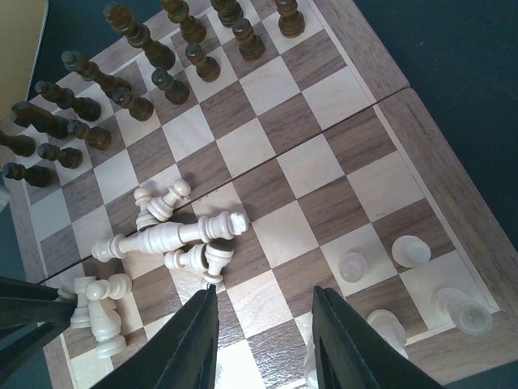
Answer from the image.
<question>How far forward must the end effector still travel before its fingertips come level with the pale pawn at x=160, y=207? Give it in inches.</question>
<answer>The pale pawn at x=160, y=207: 3.8 inches.</answer>
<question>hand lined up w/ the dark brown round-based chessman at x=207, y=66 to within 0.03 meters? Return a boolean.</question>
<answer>false</answer>
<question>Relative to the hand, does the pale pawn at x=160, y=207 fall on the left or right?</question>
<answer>Confirmed: left.</answer>
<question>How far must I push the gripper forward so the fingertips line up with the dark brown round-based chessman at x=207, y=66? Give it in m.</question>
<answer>The dark brown round-based chessman at x=207, y=66 is 0.143 meters ahead.</answer>
